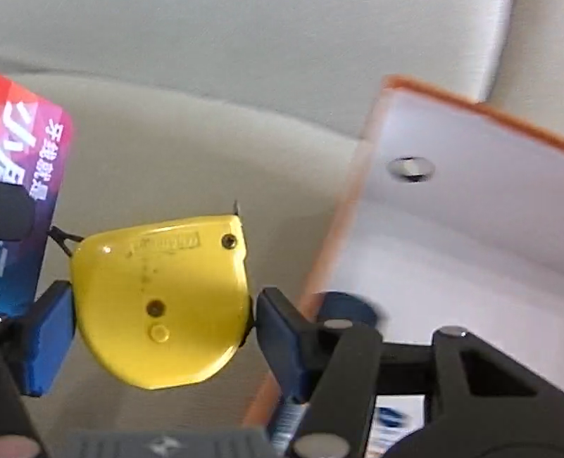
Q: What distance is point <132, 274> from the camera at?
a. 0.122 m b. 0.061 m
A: a
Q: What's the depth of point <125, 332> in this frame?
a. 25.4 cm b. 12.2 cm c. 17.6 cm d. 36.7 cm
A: b
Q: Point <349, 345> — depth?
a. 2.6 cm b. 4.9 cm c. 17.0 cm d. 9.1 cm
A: d
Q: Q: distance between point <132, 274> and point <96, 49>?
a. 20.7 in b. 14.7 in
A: b
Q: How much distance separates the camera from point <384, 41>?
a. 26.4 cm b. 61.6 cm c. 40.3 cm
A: c
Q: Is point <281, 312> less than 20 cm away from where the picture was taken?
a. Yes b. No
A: a
